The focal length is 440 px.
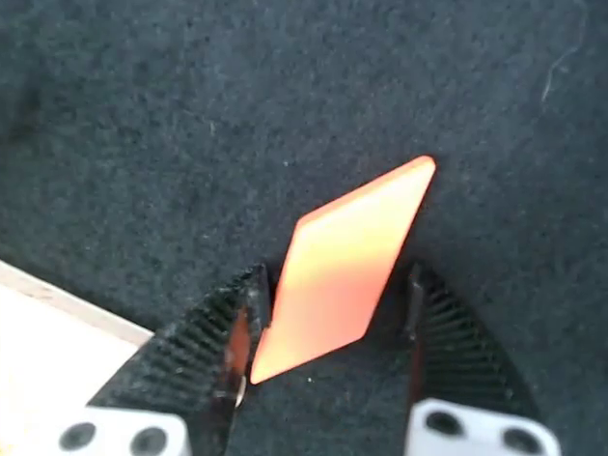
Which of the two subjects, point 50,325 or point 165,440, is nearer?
point 165,440

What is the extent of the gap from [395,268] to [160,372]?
6.6 centimetres

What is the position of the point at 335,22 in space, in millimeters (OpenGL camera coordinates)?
(7, 47, -101)

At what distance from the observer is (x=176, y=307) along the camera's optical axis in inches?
4.95

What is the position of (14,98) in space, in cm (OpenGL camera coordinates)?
(-7.0, 3.1, -10.4)

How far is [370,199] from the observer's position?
0.109 meters

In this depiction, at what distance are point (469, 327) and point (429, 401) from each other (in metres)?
0.027

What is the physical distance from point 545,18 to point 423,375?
8.5 cm

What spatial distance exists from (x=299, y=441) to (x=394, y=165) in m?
0.095

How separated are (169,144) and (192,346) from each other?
0.050m

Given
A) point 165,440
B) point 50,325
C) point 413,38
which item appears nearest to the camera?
point 165,440

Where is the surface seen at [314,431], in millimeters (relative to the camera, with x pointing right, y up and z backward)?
(3, -66, -144)

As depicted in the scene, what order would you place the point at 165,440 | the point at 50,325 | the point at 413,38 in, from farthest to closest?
the point at 50,325, the point at 413,38, the point at 165,440

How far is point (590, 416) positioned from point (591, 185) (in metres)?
0.081

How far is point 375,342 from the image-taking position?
0.132 meters

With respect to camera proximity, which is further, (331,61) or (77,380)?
(77,380)

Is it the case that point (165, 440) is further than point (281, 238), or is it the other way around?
point (281, 238)

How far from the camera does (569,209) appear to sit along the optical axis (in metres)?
0.118

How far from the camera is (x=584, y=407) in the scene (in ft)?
0.470

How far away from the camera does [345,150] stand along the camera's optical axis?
0.111 m

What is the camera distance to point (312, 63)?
4.09 inches

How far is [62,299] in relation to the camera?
0.402 ft

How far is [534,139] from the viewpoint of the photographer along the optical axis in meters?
0.111
